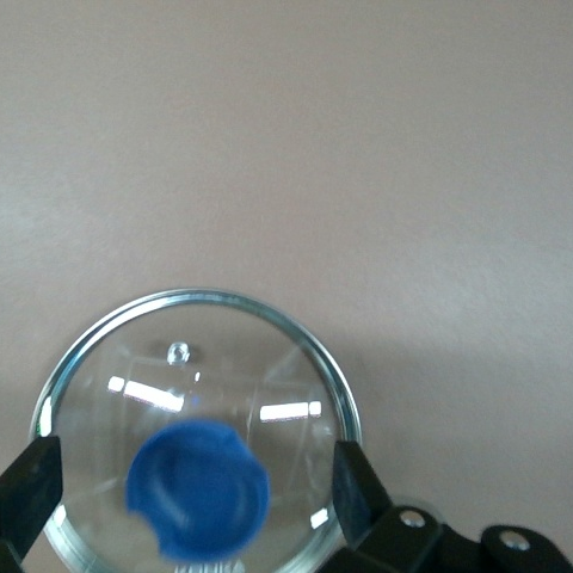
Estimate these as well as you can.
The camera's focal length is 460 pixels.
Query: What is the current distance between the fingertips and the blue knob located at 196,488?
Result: The fingertips are 3.2 centimeters from the blue knob located at 196,488.
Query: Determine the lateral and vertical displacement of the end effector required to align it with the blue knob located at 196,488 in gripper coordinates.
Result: The sideways and vertical offset from the gripper's axis to the blue knob located at 196,488 is 0.2 centimeters to the left and 2.1 centimeters down.
